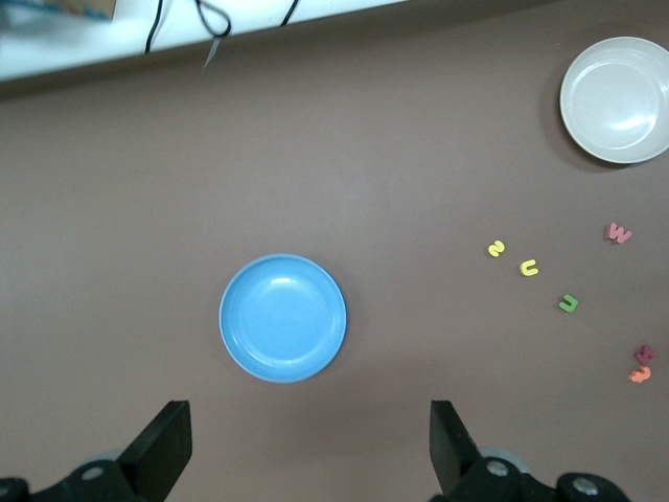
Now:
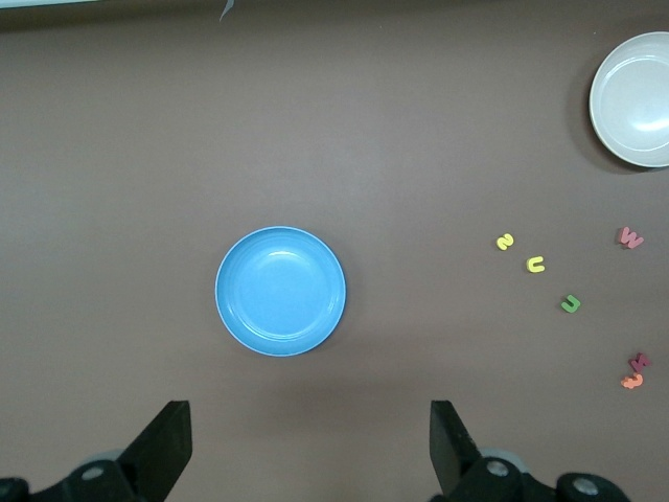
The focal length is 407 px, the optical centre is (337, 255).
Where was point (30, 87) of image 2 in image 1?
[32, 147]
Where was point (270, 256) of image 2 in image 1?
[269, 285]
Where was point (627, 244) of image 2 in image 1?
[616, 239]
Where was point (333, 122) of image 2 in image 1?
[319, 151]
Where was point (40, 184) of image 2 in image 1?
[45, 236]
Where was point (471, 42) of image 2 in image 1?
[442, 63]
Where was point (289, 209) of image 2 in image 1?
[283, 238]
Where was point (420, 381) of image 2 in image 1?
[428, 394]
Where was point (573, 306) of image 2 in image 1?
[571, 305]
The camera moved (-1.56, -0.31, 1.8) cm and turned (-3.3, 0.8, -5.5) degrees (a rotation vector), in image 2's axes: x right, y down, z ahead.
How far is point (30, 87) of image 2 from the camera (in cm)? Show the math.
Same point in image 1: (32, 147)
Lens distortion: small
Without the rotation = (32, 147) rotated by (3.3, -0.8, 5.5) degrees = (30, 90)
Disparity in y = 90 - 87 = 3 px, too small to triangulate
Depth by eye ≈ 62.8 cm
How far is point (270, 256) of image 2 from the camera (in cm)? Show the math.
Same point in image 1: (269, 285)
Lens distortion: small
Without the rotation = (269, 285) rotated by (3.3, -0.8, 5.5) degrees = (262, 255)
Disparity in x = 262 - 270 = -8 px, too small to triangulate
Depth by eye ≈ 62.8 cm
